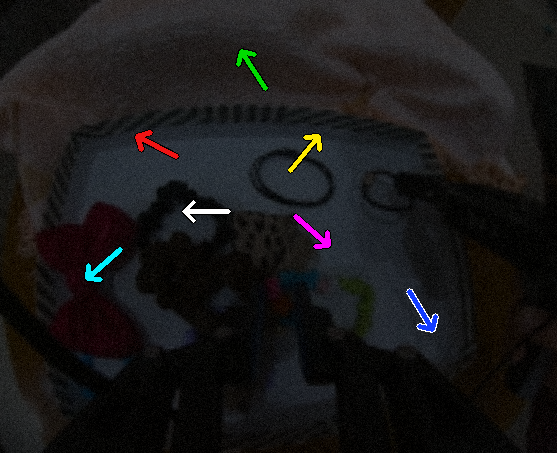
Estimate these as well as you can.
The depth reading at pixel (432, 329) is 6.4 inches.
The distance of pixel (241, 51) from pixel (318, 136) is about 3.9 inches.
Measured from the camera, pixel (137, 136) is 6.2 inches away.
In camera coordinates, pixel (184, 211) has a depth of 6.2 inches.
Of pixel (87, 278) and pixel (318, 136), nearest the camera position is pixel (87, 278).
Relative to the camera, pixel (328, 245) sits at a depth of 6.7 inches.
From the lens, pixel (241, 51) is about 5.6 inches away.
